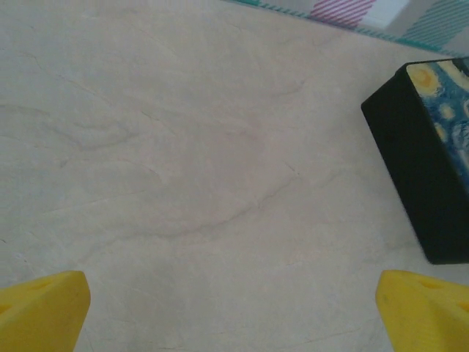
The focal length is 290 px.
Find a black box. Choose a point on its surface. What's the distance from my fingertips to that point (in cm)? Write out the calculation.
Where the fingertips would meet: at (232, 285), depth ≈ 9.3 cm
Black box: at (418, 114), depth ≈ 33.4 cm
Forward = object depth - fingertip depth = 33.4 - 9.3 = 24.1 cm
Right of the fingertips ≈ 21.9 cm
Down from the fingertips ≈ -10.9 cm
Straight-line distance = sqrt(forward^2 + right^2 + down^2) = sqrt(24.1^2 + 21.9^2 + (-10.9)^2) = 34.3 cm
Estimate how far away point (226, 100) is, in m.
0.372
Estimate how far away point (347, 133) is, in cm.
40.0
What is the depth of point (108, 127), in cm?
32.6
